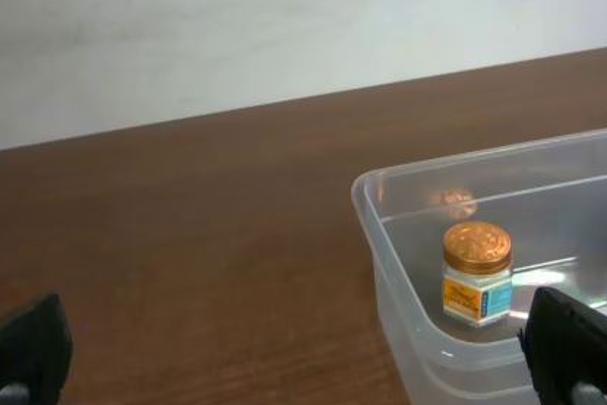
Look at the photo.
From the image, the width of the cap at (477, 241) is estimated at 3.8 cm.
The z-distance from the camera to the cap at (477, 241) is 28.2 cm.
